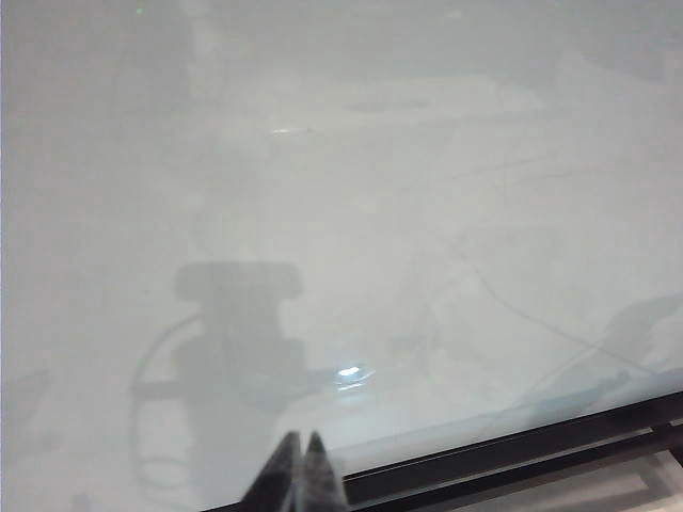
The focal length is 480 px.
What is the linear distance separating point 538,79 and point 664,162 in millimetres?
164

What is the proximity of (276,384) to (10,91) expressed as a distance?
0.969ft

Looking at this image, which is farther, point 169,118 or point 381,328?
point 381,328

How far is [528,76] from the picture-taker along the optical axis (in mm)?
343

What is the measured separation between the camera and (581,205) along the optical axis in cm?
41.6

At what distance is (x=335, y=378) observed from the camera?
0.456 m

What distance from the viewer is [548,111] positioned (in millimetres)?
362

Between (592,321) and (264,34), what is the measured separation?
0.431 metres

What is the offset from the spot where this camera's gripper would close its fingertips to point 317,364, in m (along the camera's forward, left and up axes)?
(0.342, 0.021, -0.059)

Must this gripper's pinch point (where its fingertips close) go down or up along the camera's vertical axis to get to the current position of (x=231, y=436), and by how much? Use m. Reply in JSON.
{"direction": "down", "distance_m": 0.135}

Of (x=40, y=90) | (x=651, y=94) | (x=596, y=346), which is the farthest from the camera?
(x=596, y=346)

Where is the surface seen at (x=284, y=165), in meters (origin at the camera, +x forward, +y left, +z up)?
(0.328, 0.045, 0.062)

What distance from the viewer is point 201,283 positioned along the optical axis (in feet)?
1.158

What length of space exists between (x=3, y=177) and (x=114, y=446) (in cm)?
25.8

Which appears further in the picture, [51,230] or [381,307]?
[381,307]

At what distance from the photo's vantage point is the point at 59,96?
0.276m

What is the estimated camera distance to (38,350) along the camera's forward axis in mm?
347

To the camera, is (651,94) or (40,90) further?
(651,94)

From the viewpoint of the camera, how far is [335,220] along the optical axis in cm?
35.9

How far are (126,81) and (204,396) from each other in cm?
26.4

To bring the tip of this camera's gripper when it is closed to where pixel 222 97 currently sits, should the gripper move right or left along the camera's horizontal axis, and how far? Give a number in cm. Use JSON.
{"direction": "left", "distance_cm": 6.9}

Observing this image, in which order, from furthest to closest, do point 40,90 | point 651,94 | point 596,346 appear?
point 596,346 > point 651,94 > point 40,90

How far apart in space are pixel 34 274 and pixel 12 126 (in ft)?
0.322

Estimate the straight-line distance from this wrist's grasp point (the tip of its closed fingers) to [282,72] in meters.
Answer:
0.255

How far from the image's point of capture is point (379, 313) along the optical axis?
0.416 metres

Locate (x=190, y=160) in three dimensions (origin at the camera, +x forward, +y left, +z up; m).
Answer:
(0.310, 0.102, 0.062)

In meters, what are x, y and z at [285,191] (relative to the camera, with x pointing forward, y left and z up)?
(0.337, 0.045, 0.046)
